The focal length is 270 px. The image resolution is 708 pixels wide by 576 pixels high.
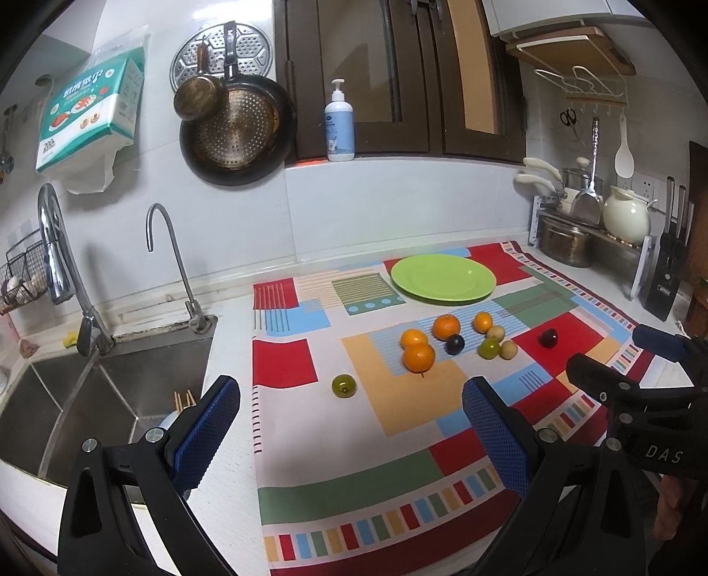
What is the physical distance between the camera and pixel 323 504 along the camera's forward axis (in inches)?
7.36

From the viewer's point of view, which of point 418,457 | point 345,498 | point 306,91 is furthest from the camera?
point 306,91

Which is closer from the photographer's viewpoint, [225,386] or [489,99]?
[225,386]

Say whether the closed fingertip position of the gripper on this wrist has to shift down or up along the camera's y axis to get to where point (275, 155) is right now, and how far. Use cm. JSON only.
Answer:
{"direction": "up", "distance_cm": 29.8}

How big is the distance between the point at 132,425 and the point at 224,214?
547mm

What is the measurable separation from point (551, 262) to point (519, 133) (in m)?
0.425

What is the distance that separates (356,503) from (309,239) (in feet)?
1.594

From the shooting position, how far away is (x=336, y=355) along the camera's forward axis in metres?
0.367

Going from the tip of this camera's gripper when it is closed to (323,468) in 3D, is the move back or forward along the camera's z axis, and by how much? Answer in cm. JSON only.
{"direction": "forward", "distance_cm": 9.0}

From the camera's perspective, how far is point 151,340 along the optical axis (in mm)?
443

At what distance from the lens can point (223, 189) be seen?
1.494ft

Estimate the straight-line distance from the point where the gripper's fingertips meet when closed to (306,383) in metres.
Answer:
0.212

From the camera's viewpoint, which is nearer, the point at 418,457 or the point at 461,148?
the point at 418,457

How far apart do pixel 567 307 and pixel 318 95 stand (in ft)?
2.231

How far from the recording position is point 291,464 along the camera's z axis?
224mm

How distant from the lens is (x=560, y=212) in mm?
578

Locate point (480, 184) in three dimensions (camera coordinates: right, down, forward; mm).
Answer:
(337, -301, 602)

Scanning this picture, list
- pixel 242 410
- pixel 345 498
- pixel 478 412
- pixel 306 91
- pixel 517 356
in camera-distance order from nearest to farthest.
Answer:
pixel 478 412 → pixel 345 498 → pixel 242 410 → pixel 517 356 → pixel 306 91

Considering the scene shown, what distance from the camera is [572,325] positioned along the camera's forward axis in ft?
1.193

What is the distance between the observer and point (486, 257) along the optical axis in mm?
622

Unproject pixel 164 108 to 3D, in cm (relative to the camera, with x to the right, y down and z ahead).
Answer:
(-36.1, -37.2, 33.1)

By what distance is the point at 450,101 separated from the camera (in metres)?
0.535

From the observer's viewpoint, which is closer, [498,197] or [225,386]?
[225,386]

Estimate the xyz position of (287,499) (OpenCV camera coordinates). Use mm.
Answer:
(-56, 176, 190)

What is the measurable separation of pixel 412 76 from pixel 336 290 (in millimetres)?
558

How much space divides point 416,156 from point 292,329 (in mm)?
505

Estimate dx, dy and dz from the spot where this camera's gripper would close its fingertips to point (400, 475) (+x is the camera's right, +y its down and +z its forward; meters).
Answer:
(0.046, 0.125, 0.078)
